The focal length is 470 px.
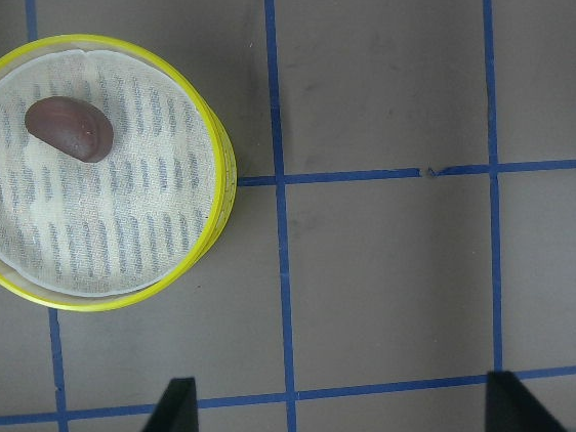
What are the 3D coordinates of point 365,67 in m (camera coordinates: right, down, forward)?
(0.083, -0.160, 0.504)

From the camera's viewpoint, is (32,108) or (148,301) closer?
(32,108)

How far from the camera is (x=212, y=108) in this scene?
0.50 m

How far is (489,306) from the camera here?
531 millimetres

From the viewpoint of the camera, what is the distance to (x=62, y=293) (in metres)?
0.41

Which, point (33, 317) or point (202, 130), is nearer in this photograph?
point (202, 130)

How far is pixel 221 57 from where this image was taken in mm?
496

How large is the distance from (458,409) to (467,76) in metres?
0.38

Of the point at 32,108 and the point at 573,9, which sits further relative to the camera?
the point at 573,9

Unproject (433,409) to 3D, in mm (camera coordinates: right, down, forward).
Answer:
(165, 222, 537)

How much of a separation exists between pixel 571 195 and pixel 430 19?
253 millimetres

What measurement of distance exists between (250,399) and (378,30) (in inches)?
16.77

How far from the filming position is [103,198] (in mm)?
417

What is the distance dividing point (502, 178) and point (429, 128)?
0.330 feet

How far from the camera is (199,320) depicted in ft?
1.70

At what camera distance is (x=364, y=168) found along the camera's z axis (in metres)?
0.51

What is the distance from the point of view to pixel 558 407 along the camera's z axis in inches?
21.45

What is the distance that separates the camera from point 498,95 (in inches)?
20.16

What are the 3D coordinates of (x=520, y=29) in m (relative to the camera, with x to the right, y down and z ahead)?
(0.255, -0.206, 0.507)

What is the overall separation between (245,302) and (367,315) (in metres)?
0.14

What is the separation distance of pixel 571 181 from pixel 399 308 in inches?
9.57
